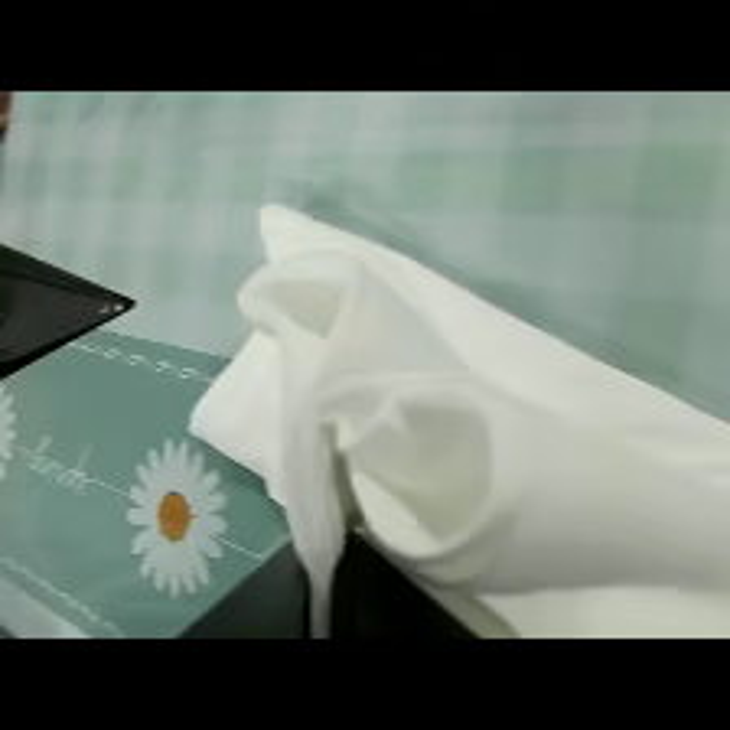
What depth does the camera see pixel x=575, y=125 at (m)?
0.418
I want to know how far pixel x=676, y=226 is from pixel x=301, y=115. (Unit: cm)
28.4
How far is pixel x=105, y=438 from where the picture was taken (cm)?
67.8
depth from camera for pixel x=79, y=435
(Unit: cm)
70.5
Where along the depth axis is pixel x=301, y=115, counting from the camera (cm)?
54.8
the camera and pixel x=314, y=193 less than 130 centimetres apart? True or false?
true
